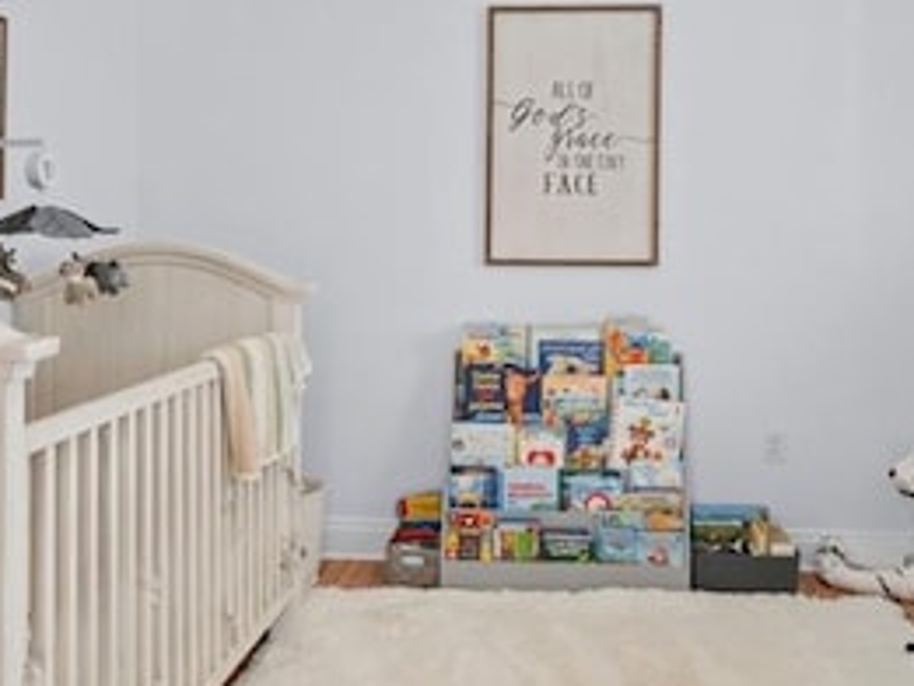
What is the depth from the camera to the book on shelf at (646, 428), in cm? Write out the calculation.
Edge pixels: (608, 431), (685, 431)
Actual span across the line of sight ≈ 24.7 cm
Span in pixels = 685 - 608 = 77 px
Focal length ≈ 1000 px
Distance from the camera = focal length * actual span / span in pixels = 1000 * 24.7 / 77 = 320.8 cm
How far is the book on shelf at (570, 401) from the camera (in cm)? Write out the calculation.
Edge pixels: (539, 398), (608, 398)
Actual span across the line of sight ≈ 22.6 cm
Span in pixels = 608 - 539 = 69 px
Distance from the camera = focal length * actual span / span in pixels = 1000 * 22.6 / 69 = 327.5 cm
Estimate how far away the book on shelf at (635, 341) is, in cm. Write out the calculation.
Edge pixels: (605, 352), (678, 352)
Actual span across the line of sight ≈ 24.5 cm
Span in pixels = 678 - 605 = 73 px
Distance from the camera = focal length * actual span / span in pixels = 1000 * 24.5 / 73 = 335.6 cm
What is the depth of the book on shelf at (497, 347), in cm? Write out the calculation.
Edge pixels: (457, 343), (528, 345)
Actual span across the line of sight ≈ 24.1 cm
Span in pixels = sqrt((528 - 457)^2 + (345 - 343)^2) = 71 px
Distance from the camera = focal length * actual span / span in pixels = 1000 * 24.1 / 71 = 339.4 cm
